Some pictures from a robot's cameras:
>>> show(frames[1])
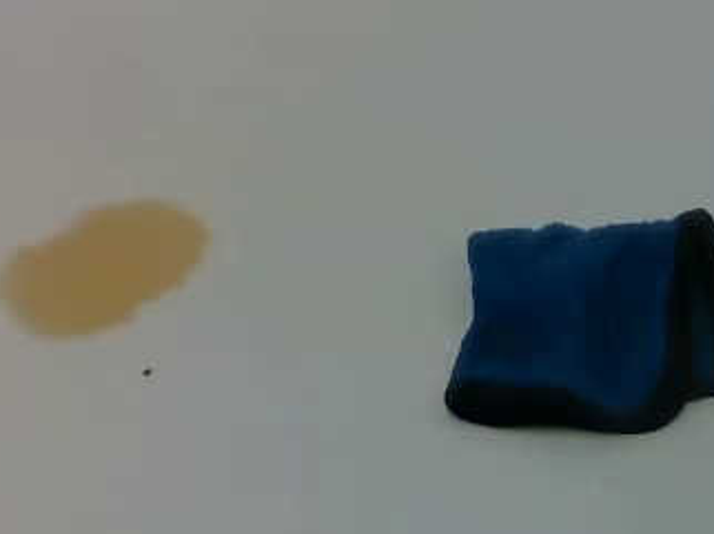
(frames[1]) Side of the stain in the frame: left.
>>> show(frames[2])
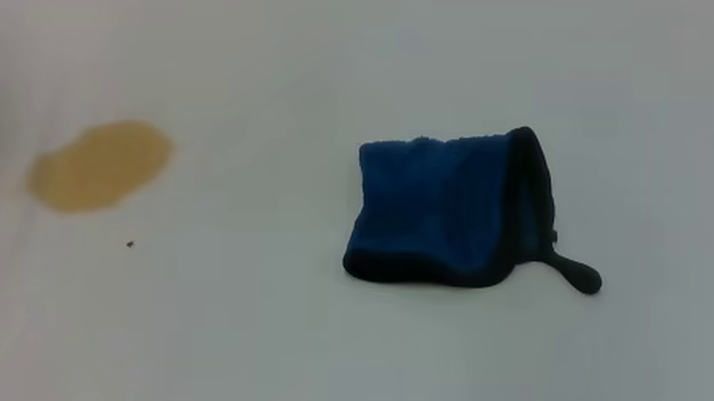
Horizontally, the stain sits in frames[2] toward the left.
